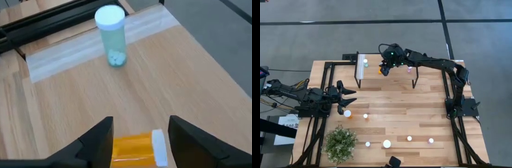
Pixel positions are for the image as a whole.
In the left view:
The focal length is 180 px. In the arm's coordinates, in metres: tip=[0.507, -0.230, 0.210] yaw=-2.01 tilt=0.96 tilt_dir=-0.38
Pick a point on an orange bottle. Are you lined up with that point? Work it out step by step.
Orange bottle: at (135, 148)
Where the gripper would land if it went straight down: (143, 147)
Error right in the image ~ -0.005 m
Error up in the image ~ 0.000 m
Image right, in the arm's axes = (cos(yaw), sin(yaw)) = (cos(-2.01), sin(-2.01)) = (-0.425, -0.905)
Image up, in the arm's axes = (-sin(yaw), cos(yaw)) = (0.905, -0.425)
Move = error right * image right + error up * image up = -0.005 * (-0.425, -0.905) + 0.000 * (0.905, -0.425) = (0.002, 0.005) m
New position = tip + move = (0.507, -0.230) + (0.002, 0.005) = (0.509, -0.225) m
Length of the move = sqrt(0.002**2 + 0.005**2) = 0.005 m
Lined up (within 0.02 m)? 0.005 < 0.02, so yes
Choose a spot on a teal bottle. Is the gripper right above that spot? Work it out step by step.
Teal bottle: at (111, 33)
Where the gripper would land if it went straight down: (143, 147)
Error right in the image ~ -0.024 m
Error up in the image ~ 0.091 m
Image right, in the arm's axes = (cos(yaw), sin(yaw)) = (cos(-2.01), sin(-2.01)) = (-0.425, -0.905)
Image up, in the arm's axes = (-sin(yaw), cos(yaw)) = (0.905, -0.425)
Move = error right * image right + error up * image up = -0.024 * (-0.425, -0.905) + 0.091 * (0.905, -0.425) = (0.093, -0.017) m
New position = tip + move = (0.507, -0.230) + (0.093, -0.017) = (0.600, -0.247) m
Length of the move = sqrt(0.093**2 + (-0.017)**2) = 0.095 m
Lined up (within 0.02 m)? 0.095 >= 0.02, so no
